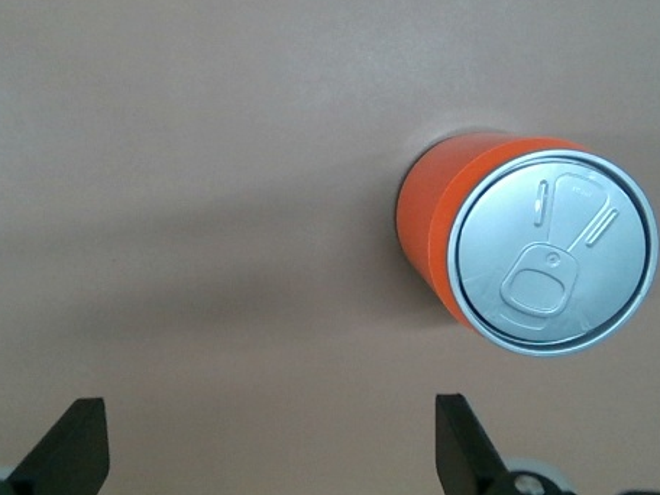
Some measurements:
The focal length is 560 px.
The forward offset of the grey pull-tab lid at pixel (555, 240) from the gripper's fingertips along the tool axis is 27.0 cm.
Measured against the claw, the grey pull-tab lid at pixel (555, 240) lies right.
